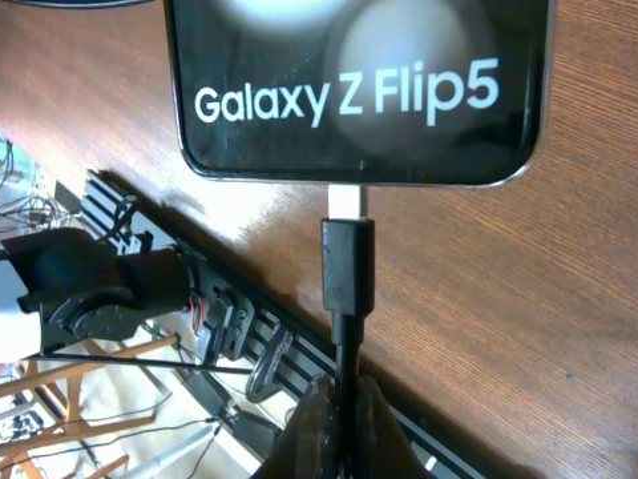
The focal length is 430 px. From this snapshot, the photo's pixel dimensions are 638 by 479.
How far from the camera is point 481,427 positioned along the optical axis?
0.307 m

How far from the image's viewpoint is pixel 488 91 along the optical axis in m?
0.060

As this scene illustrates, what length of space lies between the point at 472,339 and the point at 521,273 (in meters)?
0.061

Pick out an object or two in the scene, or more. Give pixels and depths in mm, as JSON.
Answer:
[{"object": "charger", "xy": [346, 260], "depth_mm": 84}]

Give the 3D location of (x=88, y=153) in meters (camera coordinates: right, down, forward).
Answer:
(-0.290, -0.108, 0.564)

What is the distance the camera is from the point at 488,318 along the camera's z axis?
0.970 ft

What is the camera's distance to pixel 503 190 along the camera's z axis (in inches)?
11.06

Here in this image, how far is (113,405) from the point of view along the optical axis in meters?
2.051

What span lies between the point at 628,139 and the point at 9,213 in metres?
2.694

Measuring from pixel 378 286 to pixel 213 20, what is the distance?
0.927 ft

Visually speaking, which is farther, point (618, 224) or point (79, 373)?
point (79, 373)

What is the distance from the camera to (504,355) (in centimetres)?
29.2

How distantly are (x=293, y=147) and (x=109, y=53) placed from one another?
535 millimetres

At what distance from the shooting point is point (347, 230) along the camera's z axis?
0.269 ft

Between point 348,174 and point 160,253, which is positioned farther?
point 160,253

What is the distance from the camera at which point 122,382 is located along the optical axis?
199.0 cm

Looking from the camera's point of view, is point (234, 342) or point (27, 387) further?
point (27, 387)

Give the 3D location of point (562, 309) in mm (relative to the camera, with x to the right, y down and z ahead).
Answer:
(158, 45, 267)
